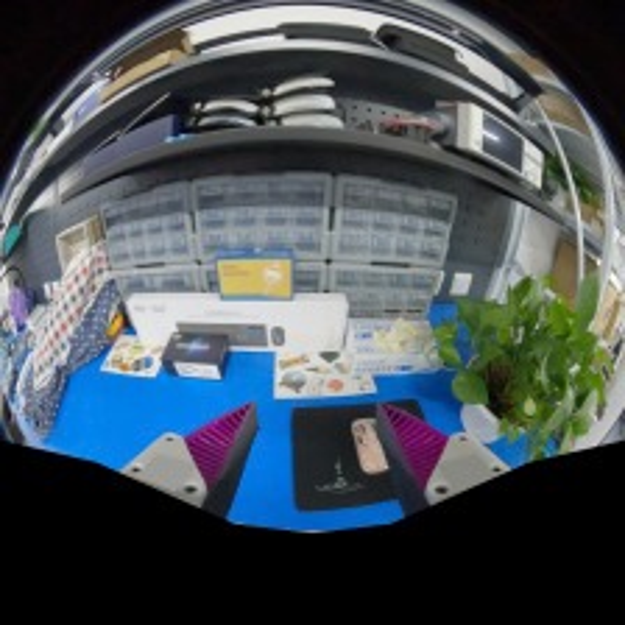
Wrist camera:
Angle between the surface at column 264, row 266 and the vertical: 2 degrees
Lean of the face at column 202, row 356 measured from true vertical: 84 degrees
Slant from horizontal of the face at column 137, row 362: 2 degrees
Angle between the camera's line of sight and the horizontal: 34 degrees
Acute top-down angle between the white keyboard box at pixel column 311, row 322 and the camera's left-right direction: 2 degrees
